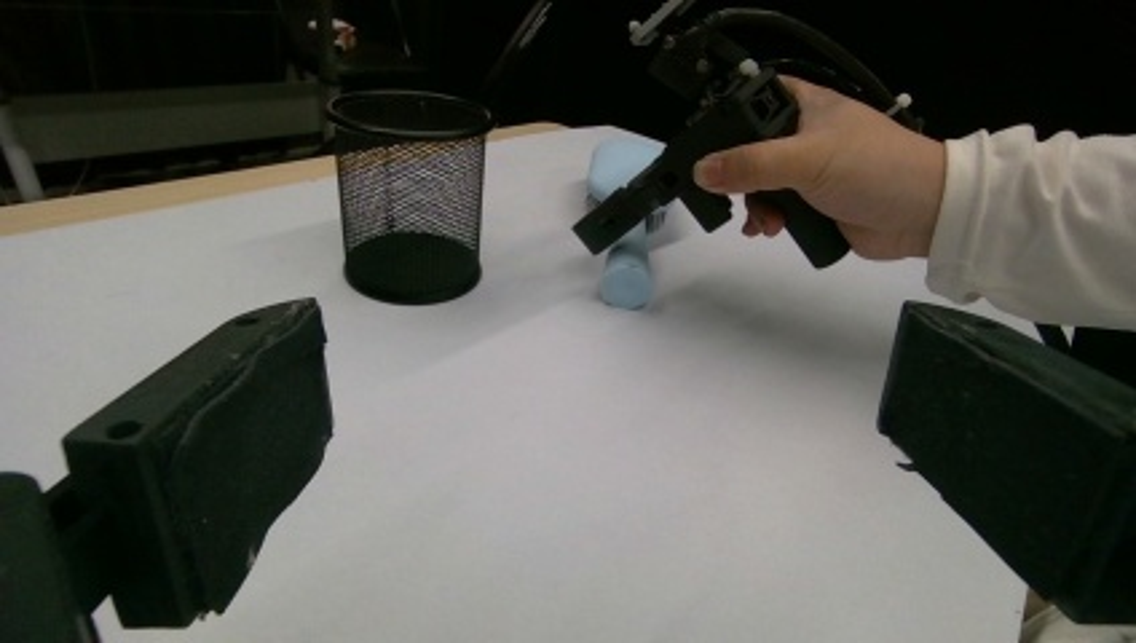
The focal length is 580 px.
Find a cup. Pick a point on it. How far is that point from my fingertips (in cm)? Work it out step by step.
Where the fingertips would meet: pixel (619, 332), depth ~ 11.2 cm
Cup: pixel (408, 188), depth ~ 29.7 cm
Ahead = object depth - fingertip depth = 29.7 - 11.2 = 18.5 cm
Right of the fingertips ~ -9.1 cm
Down from the fingertips ~ -7.0 cm
Straight-line distance = sqrt(ahead**2 + right**2 + down**2) = sqrt(18.5**2 + (-9.1)**2 + (-7.0)**2) = 21.8 cm
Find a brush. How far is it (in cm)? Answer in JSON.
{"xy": [630, 269], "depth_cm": 34.9}
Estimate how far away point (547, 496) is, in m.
0.233
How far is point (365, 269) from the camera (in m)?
0.327
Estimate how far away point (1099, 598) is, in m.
0.061
